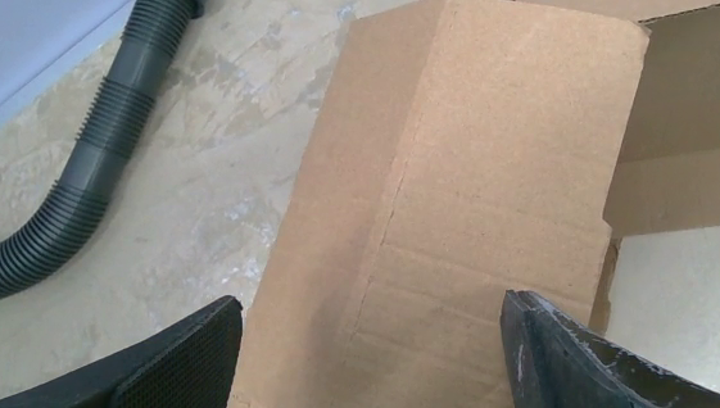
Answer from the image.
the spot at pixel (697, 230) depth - 41.3 cm
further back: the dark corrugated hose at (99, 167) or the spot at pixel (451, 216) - the dark corrugated hose at (99, 167)
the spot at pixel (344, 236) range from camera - 18.7 cm
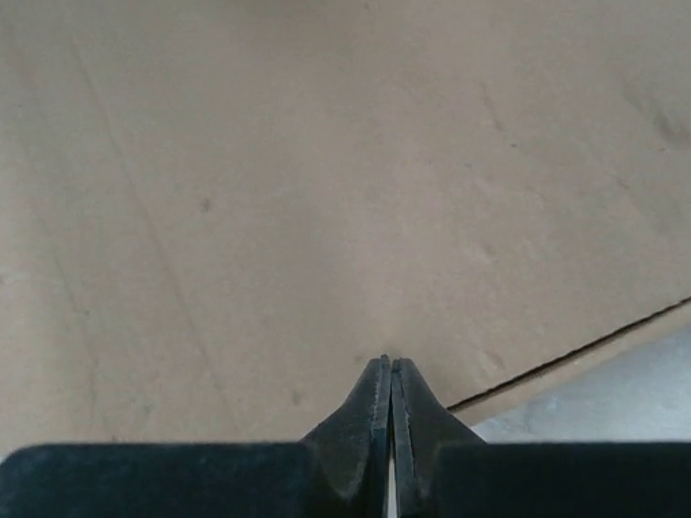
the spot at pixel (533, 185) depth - 14.8 cm
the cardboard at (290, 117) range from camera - 16.3 cm
